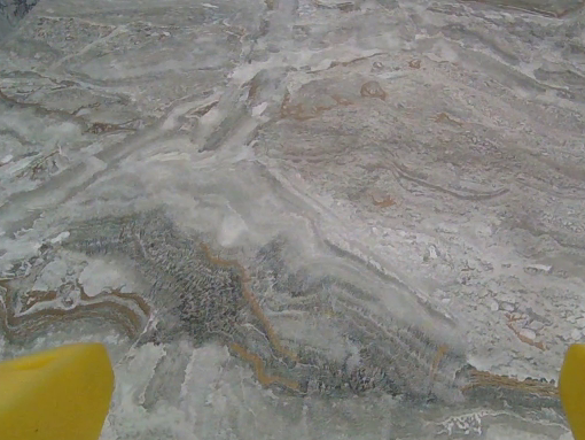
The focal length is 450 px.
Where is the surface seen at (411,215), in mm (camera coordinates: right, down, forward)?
(51, -2, 189)

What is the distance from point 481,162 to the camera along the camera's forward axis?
0.663ft

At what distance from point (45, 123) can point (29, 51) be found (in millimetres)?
75

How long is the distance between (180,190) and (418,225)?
0.351ft

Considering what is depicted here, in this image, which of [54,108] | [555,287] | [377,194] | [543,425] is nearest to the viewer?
[543,425]

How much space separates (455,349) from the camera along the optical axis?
15.5 cm

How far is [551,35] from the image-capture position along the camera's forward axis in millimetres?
253

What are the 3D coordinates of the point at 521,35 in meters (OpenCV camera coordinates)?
(0.138, -0.111, 0.255)

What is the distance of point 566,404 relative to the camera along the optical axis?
9.0 cm

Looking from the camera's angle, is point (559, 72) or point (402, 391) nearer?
point (402, 391)

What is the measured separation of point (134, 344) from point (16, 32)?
24.5cm

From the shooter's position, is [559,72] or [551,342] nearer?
[551,342]

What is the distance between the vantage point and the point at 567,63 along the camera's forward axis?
0.237m

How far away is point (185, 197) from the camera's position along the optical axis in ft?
0.676

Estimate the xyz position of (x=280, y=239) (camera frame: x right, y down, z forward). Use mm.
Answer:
(-5, 8, 188)

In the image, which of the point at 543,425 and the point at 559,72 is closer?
the point at 543,425

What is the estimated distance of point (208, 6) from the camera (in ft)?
0.979

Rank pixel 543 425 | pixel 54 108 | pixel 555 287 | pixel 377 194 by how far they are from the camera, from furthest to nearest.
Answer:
pixel 54 108 > pixel 377 194 > pixel 555 287 > pixel 543 425

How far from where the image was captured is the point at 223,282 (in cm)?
18.0

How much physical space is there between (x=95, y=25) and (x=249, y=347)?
243mm

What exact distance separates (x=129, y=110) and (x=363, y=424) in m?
0.192

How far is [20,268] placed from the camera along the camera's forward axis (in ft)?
0.631

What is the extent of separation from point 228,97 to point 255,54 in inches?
1.55
